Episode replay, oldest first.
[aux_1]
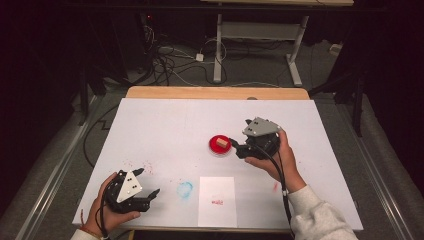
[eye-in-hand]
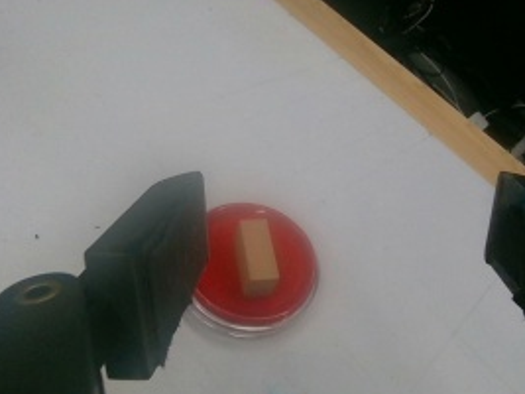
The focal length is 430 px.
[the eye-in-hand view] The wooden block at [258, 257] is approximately 1.6cm in width.
